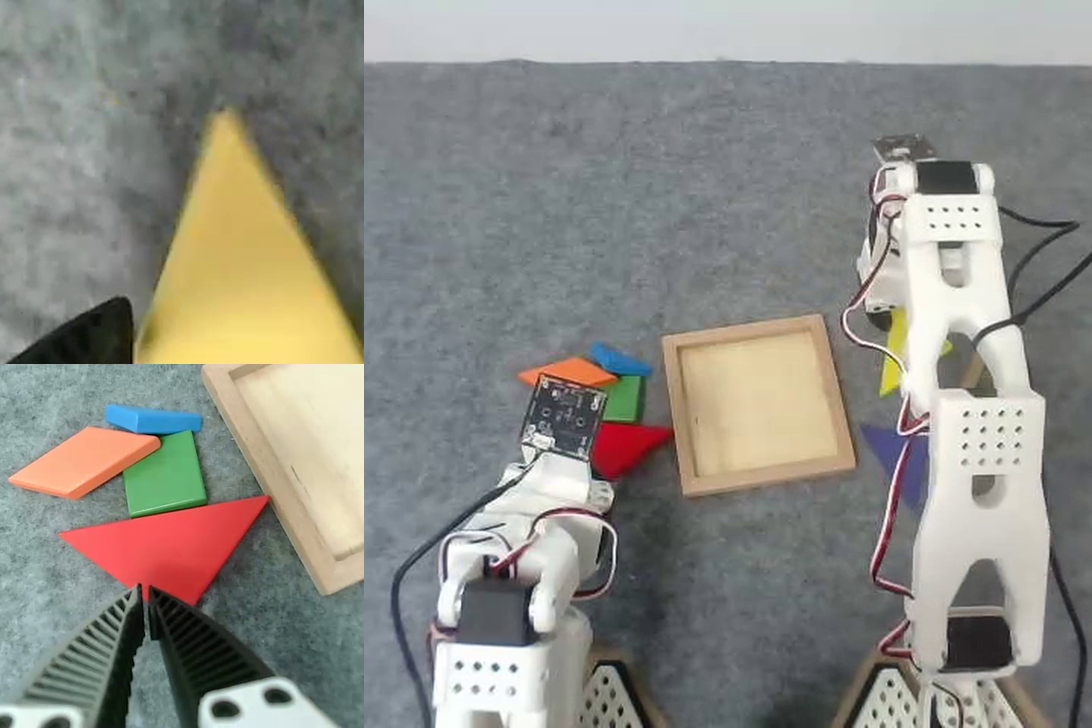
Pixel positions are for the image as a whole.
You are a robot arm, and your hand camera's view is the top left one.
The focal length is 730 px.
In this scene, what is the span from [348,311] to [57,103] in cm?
6.2

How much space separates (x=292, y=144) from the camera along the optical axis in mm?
117

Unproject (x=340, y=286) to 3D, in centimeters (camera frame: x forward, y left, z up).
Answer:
(12.8, -2.8, -1.8)

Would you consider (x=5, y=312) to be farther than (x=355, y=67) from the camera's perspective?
Yes

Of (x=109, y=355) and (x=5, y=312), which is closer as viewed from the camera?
(x=109, y=355)

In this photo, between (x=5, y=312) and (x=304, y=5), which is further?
(x=5, y=312)

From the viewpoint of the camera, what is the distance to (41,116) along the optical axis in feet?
0.381

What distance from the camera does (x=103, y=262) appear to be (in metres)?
0.127

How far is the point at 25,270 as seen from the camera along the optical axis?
128 mm

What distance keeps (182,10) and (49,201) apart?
0.038 m

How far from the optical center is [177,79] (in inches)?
4.44

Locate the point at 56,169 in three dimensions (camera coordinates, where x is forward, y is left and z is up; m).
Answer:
(0.120, 0.020, 0.002)

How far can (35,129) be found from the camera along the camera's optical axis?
0.117 meters

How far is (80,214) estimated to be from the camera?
0.405ft

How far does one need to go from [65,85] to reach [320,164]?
4.2 cm

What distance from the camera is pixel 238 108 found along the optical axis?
0.114 meters

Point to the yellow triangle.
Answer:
(229, 242)
